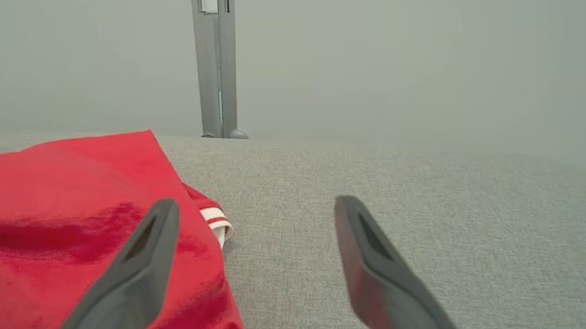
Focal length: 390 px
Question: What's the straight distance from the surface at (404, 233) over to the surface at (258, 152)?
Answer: 17.2 centimeters.

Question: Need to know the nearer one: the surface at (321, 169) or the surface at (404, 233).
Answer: The surface at (404, 233).

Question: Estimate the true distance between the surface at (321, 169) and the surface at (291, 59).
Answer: 34.1 centimeters.

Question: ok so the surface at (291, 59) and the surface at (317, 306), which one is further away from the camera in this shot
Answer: The surface at (291, 59).

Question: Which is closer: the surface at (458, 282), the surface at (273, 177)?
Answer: The surface at (458, 282).

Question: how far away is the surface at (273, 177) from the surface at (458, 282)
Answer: 17.5 centimeters.

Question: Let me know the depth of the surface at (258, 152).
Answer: 41.6 centimeters.

